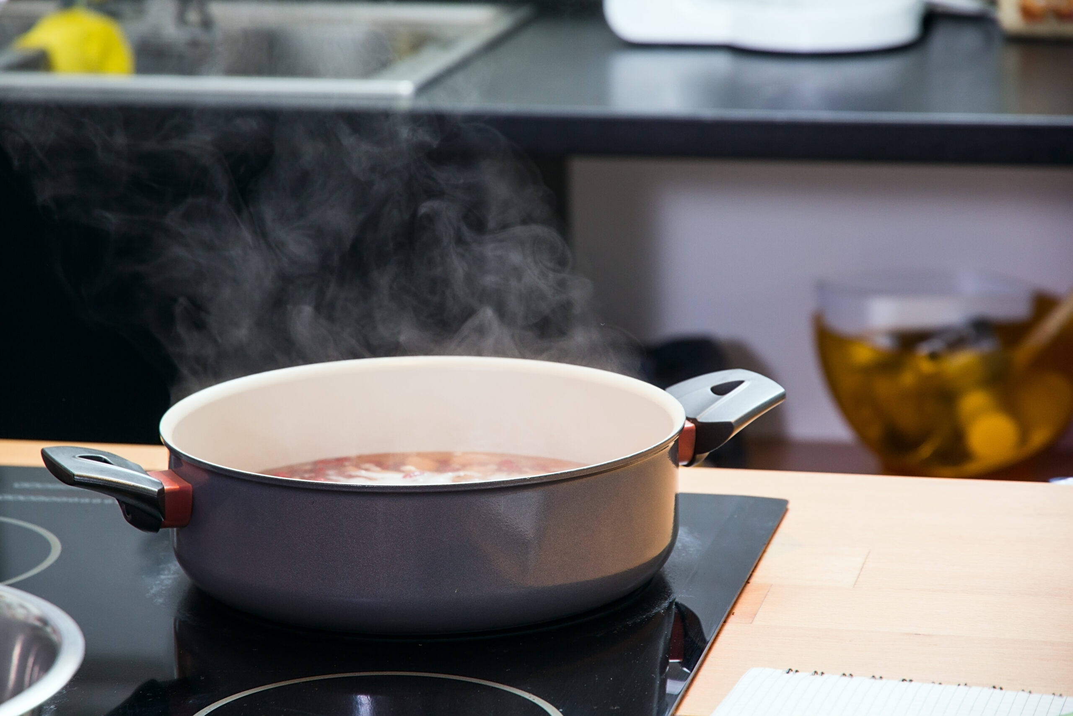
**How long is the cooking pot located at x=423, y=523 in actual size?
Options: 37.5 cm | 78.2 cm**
37.5 cm

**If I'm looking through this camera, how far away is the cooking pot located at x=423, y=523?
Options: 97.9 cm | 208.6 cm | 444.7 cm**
97.9 cm

